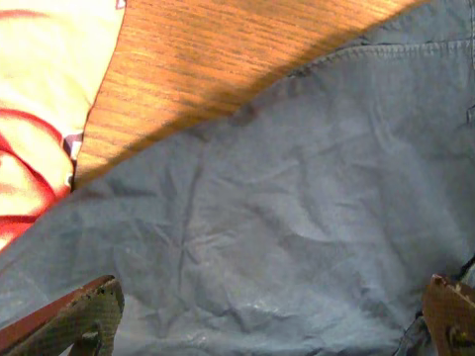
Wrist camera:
Question: Should you shift left or right to be lined up with the red cloth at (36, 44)?
Answer: left

Question: How far must I push the gripper forward so the fingertips line up with the red cloth? A rough figure will do. Write numbers in words.
Answer: six inches

